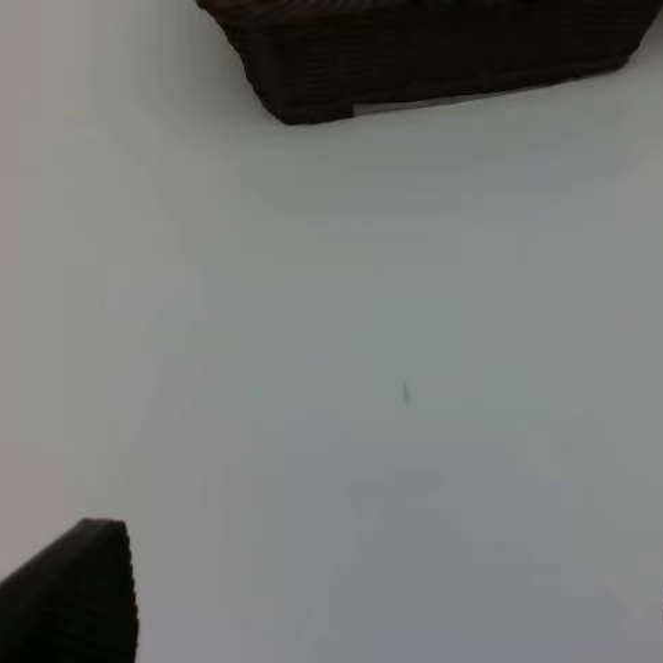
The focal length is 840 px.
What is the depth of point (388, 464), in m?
0.385
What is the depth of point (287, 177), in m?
0.487
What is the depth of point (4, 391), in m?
0.407
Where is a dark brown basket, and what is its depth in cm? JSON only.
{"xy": [322, 58], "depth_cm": 46.5}
